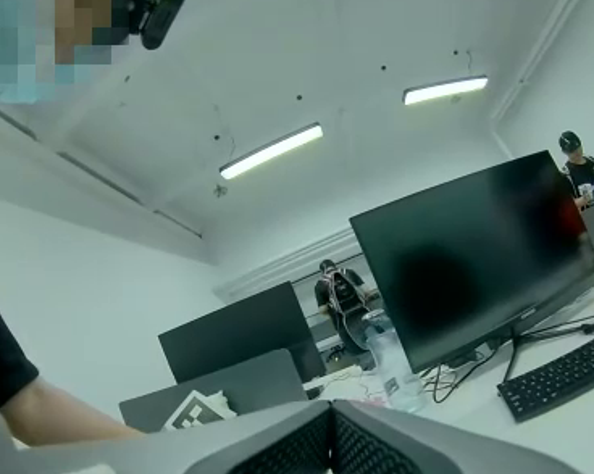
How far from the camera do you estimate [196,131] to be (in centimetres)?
281.5

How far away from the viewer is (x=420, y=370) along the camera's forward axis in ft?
1.361

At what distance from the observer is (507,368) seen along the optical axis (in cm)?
35.9

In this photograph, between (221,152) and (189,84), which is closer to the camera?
(189,84)

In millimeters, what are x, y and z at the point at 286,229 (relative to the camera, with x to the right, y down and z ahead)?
(-168, -119, 3926)

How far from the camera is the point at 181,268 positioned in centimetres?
332.6

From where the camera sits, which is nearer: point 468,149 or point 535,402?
point 535,402

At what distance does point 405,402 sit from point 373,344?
0.520ft

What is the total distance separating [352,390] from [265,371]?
343 millimetres

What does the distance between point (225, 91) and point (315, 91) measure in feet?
3.478

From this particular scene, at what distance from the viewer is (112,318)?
1.906 m

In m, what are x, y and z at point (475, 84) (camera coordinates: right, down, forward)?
(2.072, -1.981, 2.347)

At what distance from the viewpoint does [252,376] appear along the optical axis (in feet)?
2.123

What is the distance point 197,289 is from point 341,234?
2.270 m

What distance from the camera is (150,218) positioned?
3.256 meters

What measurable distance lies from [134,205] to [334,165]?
2981 millimetres

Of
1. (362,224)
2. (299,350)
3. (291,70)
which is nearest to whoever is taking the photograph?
(362,224)

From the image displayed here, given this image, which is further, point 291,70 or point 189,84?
point 291,70

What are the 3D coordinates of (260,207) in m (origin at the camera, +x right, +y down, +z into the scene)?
(-0.606, -0.502, 4.130)

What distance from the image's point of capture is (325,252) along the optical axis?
3.747 m

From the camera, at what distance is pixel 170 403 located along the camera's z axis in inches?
27.17

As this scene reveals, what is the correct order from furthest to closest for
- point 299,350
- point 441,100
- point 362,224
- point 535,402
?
point 441,100 > point 299,350 > point 362,224 > point 535,402

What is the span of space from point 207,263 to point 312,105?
2.872m
